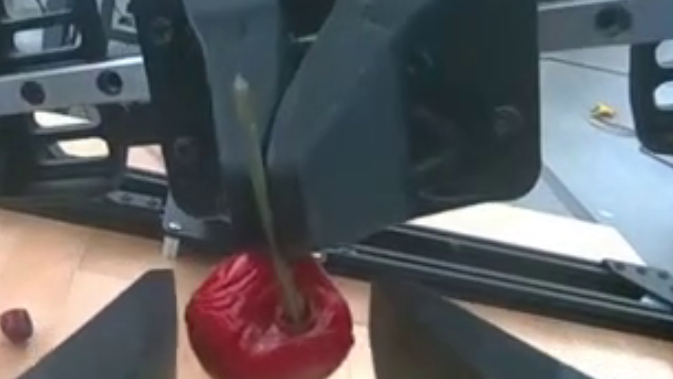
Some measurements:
depth reading for pixel (14, 325) (cm) ... 39.8
camera depth of pixel (371, 131) (cm) ... 10.5
sensor-to-red fruit at (265, 331) distance (cm) ... 10.1
pixel (276, 120)-pixel (585, 186) closer to camera ... pixel (276, 120)
closer to viewer pixel (418, 5) vs pixel (654, 104) ... pixel (418, 5)
distance camera to pixel (318, 340) (cm) ... 10.2
